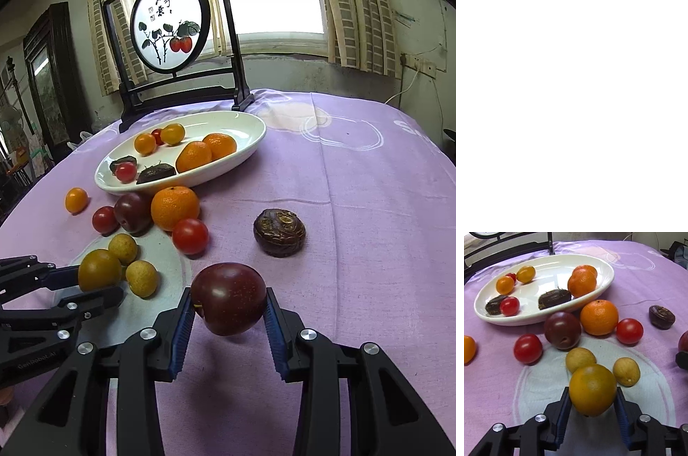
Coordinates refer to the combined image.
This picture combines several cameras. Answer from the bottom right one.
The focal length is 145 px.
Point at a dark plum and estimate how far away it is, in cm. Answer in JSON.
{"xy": [562, 330], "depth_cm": 13.9}
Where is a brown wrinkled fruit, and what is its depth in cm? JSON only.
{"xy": [661, 317], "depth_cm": 17.3}
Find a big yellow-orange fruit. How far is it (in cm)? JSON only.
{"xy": [591, 389], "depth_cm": 9.7}
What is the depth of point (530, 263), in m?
0.272
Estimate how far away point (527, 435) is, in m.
0.061
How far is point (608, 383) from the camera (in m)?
0.102
